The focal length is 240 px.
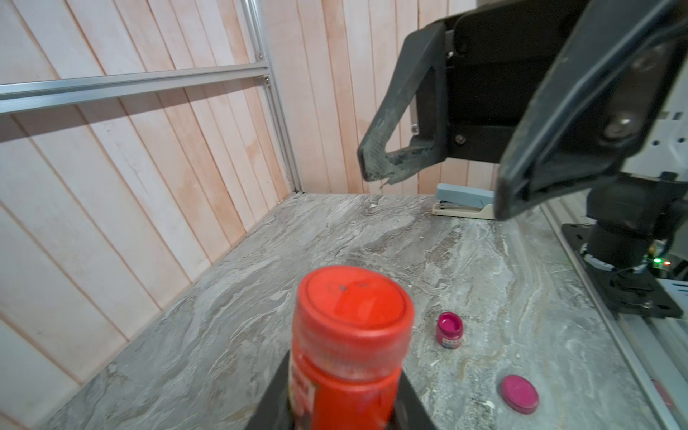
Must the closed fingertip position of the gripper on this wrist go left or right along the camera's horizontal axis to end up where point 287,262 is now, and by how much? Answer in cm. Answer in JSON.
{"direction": "left", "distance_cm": 11.3}

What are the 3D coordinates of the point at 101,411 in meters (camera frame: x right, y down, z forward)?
(-0.333, 0.253, 0.337)

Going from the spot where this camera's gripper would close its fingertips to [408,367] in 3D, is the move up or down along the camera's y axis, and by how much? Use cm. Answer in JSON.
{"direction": "down", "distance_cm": 12.8}

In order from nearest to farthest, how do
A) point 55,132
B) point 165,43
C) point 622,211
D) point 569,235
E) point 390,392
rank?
point 390,392 < point 622,211 < point 55,132 < point 569,235 < point 165,43

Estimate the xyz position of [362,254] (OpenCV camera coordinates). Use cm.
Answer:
(5.1, 6.9, 51.0)

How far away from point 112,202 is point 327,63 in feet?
1.855

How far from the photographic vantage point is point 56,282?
35.5 centimetres

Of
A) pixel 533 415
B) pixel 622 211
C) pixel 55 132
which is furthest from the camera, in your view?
pixel 55 132

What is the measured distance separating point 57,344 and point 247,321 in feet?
0.884

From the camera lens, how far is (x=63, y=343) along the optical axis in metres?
0.363

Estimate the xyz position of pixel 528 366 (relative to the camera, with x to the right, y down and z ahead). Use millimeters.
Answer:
(229, 164, 288)

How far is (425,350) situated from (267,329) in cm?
24.5

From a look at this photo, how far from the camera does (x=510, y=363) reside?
0.294 meters

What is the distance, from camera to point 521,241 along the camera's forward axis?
457 millimetres

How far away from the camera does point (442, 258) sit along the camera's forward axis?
45.8cm

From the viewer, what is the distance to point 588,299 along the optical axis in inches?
13.47

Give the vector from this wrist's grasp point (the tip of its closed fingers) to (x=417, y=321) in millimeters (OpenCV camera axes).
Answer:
(120, 93, 266)

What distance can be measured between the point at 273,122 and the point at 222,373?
642 millimetres

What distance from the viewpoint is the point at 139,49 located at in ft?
1.444

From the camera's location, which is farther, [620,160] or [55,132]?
[55,132]

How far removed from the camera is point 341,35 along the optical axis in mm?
609

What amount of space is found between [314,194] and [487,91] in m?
0.708

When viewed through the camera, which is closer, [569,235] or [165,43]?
[569,235]

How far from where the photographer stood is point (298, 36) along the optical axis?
0.642m

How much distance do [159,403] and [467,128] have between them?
47.1cm

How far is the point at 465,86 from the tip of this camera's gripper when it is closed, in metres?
0.136

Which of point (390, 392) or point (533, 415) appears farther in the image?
point (533, 415)
